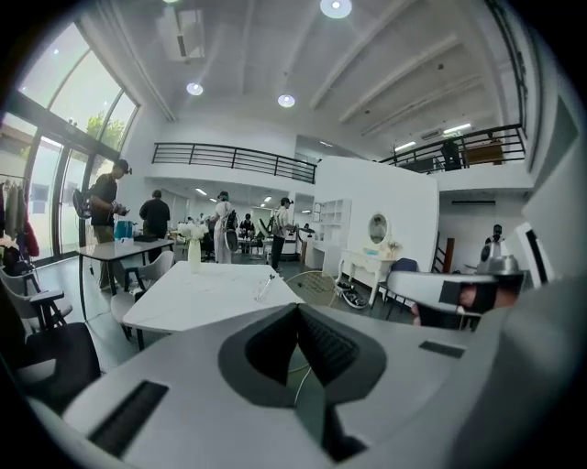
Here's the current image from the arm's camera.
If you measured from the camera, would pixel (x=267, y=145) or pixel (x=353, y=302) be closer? pixel (x=353, y=302)
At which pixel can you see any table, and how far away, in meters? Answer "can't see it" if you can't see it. (x=193, y=301), 0.5 metres
